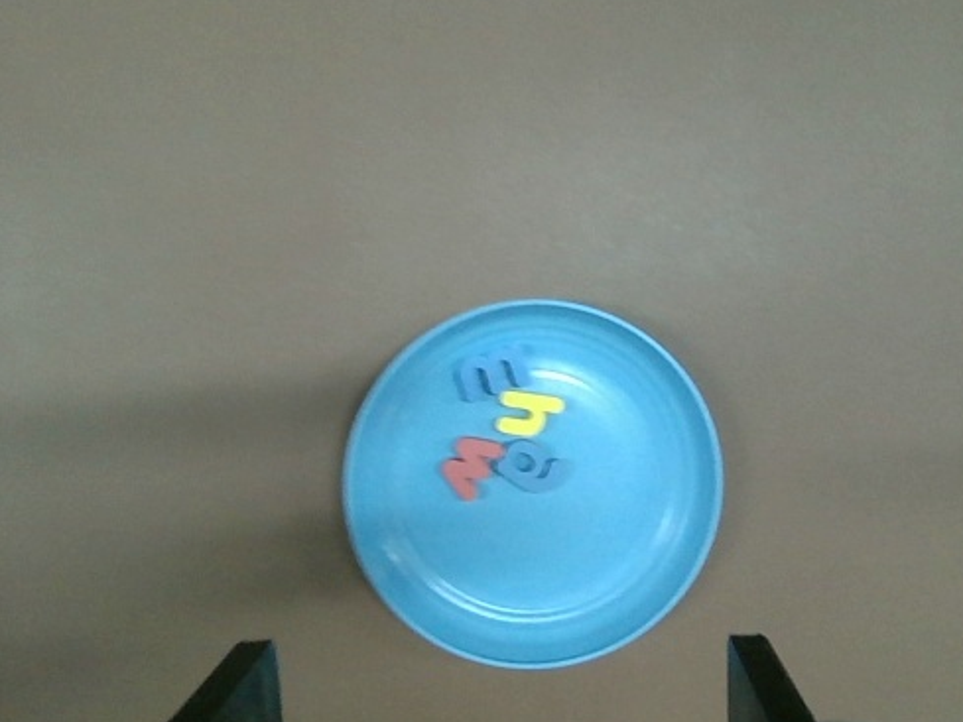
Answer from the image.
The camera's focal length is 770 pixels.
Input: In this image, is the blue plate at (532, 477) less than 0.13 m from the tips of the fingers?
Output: no
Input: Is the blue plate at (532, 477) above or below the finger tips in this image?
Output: above
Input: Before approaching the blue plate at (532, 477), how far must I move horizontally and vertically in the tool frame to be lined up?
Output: 0.001 m right; 0.027 m down
